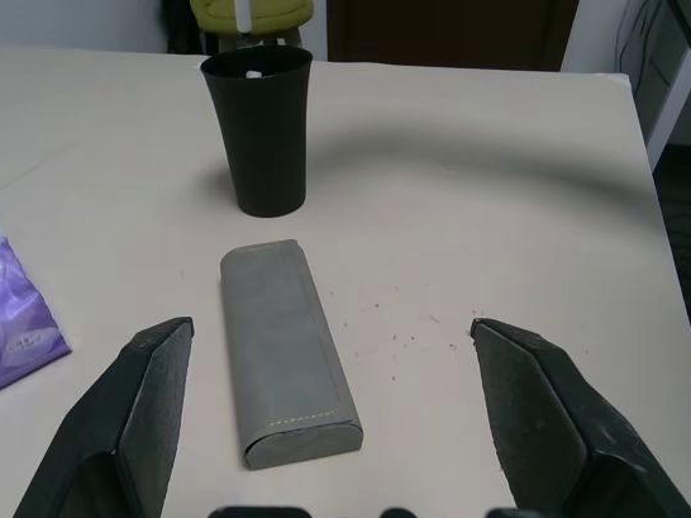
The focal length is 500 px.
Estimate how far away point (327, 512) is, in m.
0.222
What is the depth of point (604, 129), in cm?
47.9
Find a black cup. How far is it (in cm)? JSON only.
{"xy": [262, 110], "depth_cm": 34.5}
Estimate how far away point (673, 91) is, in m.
1.576
